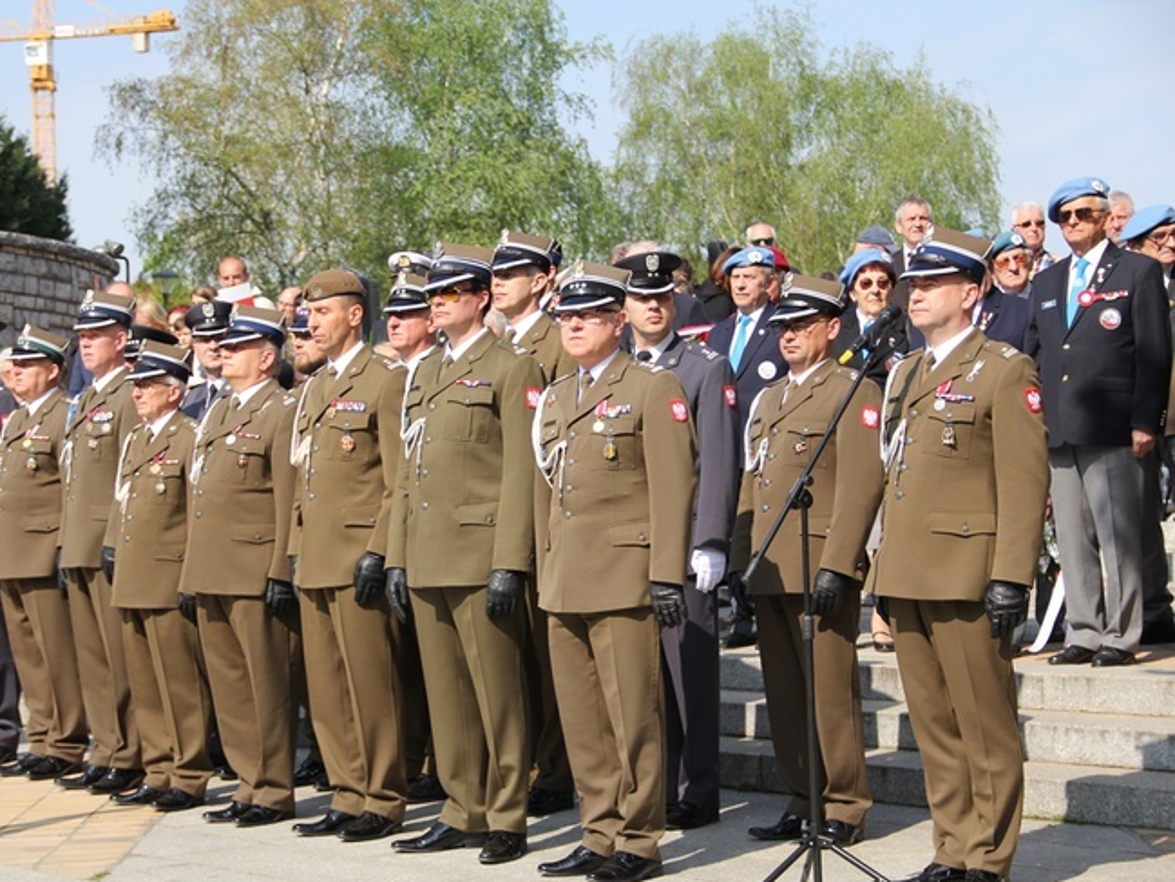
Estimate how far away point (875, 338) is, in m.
5.902
